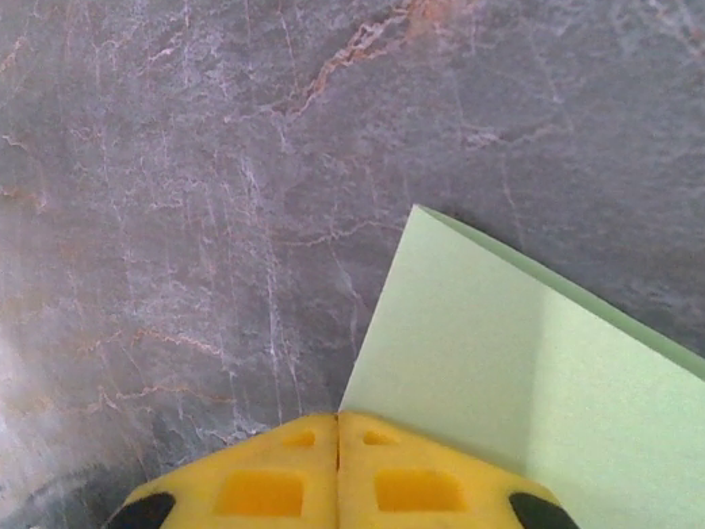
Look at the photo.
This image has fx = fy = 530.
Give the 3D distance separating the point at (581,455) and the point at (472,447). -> The distance of the point at (581,455) from the point at (472,447) is about 1.5 cm.
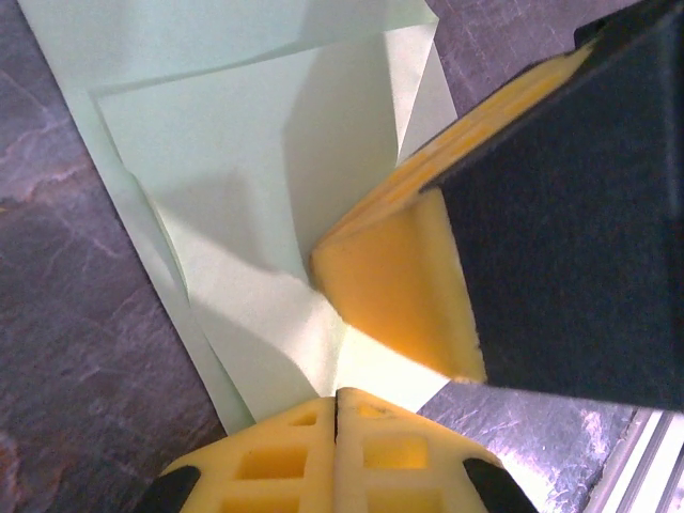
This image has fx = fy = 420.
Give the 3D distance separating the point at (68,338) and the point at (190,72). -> The distance of the point at (68,338) from the point at (190,72) is about 5.3 cm.
